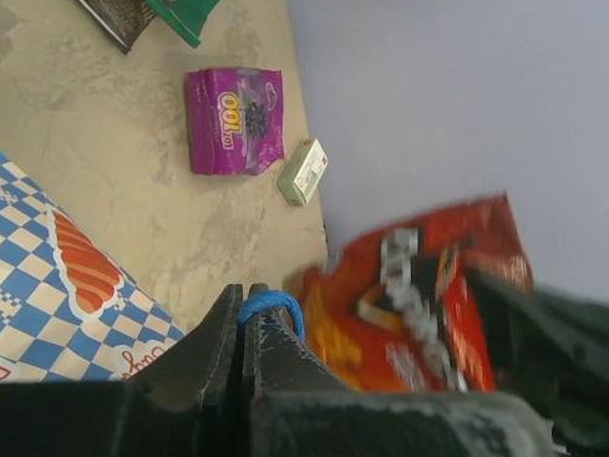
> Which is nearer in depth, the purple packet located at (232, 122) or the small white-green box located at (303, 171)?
Comparing how far the purple packet located at (232, 122) and the small white-green box located at (303, 171) are from the camera, the nearer is the purple packet.
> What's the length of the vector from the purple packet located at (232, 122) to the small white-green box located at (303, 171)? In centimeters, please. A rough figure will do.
Straight-line distance, the purple packet located at (232, 122) to the small white-green box located at (303, 171): 22 centimeters.
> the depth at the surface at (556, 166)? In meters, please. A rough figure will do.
The depth of the surface at (556, 166) is 0.72 meters.
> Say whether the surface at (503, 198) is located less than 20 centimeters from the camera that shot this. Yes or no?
No
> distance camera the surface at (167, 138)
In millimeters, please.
Along the camera's viewing axis, the surface at (167, 138) is 595 millimeters out.
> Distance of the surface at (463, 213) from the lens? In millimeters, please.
From where the picture was taken, the surface at (463, 213) is about 336 millimeters away.
